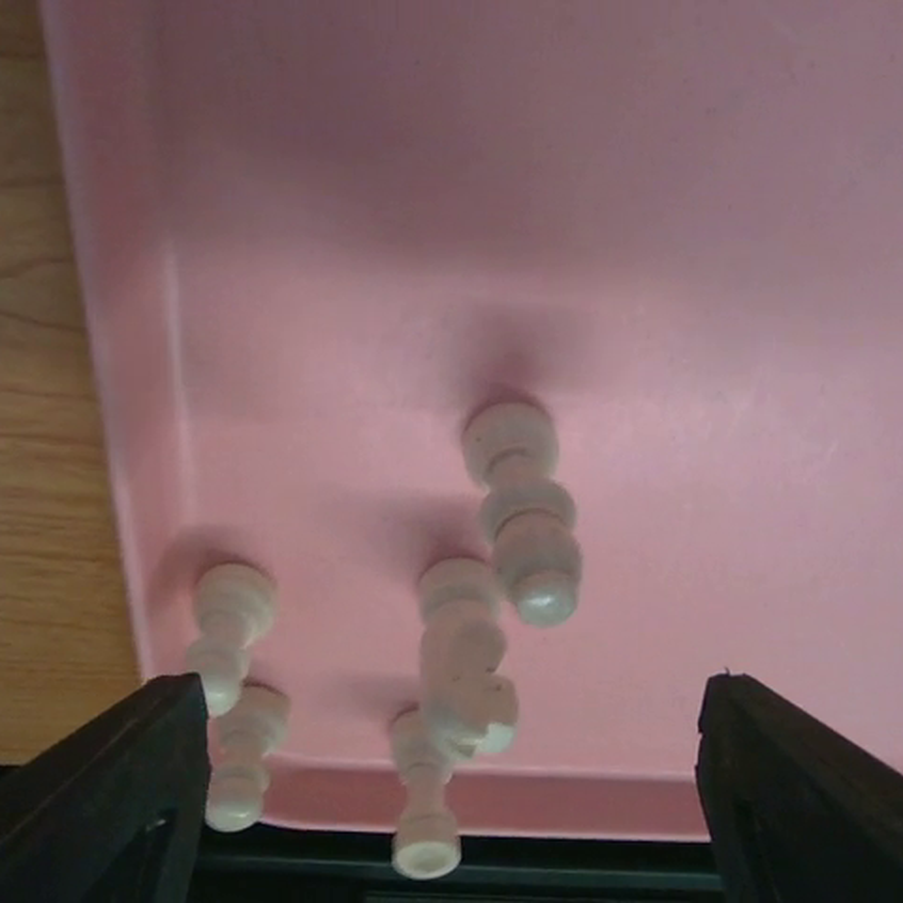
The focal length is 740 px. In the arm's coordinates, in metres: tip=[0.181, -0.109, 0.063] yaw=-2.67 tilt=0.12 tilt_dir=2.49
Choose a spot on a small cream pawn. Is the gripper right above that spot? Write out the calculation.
Small cream pawn: pixel (254, 728)
Spot straight below the gripper: (442, 502)
Offset right in the image: about -0.040 m
Offset up in the image: about -0.052 m
Image right, in the arm's axes = (cos(yaw), sin(yaw)) = (cos(-2.67), sin(-2.67)) = (-0.891, -0.454)
Image up, in the arm's axes = (-sin(yaw), cos(yaw)) = (0.454, -0.891)
Move = offset right * image right + offset up * image up = -0.040 * (-0.891, -0.454) + (-0.052) * (0.454, -0.891) = (0.012, 0.064) m
Target = tip + move = (0.181, -0.109) + (0.012, 0.064) = (0.193, -0.045) m
Length of the move = sqrt(0.012^2 + 0.064^2) = 0.065 m
Lined up (within 0.02 m)? 0.065 >= 0.02, so no
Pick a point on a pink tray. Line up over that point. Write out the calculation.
Pink tray: pixel (747, 234)
Spot straight below the gripper: (442, 502)
Offset right in the image: about 0.048 m
Offset up in the image: about 0.050 m
Image right, in the arm's axes = (cos(yaw), sin(yaw)) = (cos(-2.67), sin(-2.67)) = (-0.891, -0.454)
Image up, in the arm's axes = (-sin(yaw), cos(yaw)) = (0.454, -0.891)
Move = offset right * image right + offset up * image up = 0.048 * (-0.891, -0.454) + 0.050 * (0.454, -0.891) = (-0.020, -0.066) m
Target = tip + move = (0.181, -0.109) + (-0.020, -0.066) = (0.161, -0.175) m
Length of the move = sqrt((-0.020)^2 + (-0.066)^2) = 0.069 m
Already lined up (within 0.02 m)? 0.069 >= 0.02, so no
